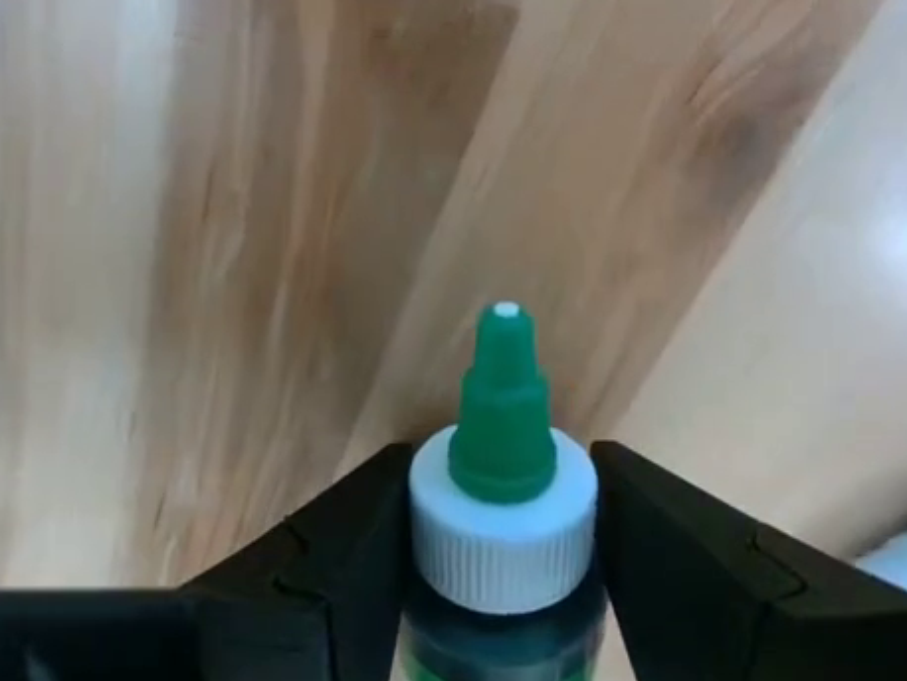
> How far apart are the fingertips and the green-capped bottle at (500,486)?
Distance is 24 mm.
